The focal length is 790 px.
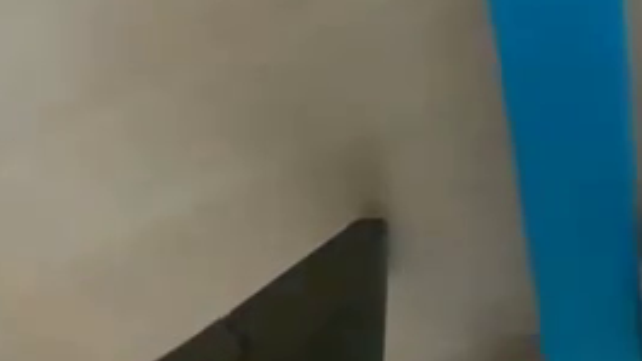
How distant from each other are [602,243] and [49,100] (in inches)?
2.86

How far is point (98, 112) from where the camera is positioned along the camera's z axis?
10.6 cm

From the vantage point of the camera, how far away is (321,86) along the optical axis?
10.0cm

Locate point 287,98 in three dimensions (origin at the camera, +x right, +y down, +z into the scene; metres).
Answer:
(-0.004, -0.011, 0.102)

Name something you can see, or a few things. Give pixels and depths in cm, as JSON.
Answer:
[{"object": "blue brush", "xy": [541, 39], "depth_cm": 8.5}]

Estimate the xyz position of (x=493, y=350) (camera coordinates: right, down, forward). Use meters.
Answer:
(0.026, 0.025, 0.115)

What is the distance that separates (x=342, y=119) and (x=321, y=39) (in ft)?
0.036

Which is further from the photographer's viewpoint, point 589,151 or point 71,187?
point 71,187

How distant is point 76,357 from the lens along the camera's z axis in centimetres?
12.5

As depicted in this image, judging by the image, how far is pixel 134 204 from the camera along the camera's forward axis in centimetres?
11.2

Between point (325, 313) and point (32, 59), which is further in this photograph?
point (32, 59)

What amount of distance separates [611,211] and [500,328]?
0.028 meters

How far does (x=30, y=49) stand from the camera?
10.3cm

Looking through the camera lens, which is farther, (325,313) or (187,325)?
(187,325)

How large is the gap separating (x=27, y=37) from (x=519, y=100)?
6.1cm

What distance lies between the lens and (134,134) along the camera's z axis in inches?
4.21

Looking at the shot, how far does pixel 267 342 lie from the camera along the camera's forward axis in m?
0.072

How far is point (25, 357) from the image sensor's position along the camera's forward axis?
0.415 ft
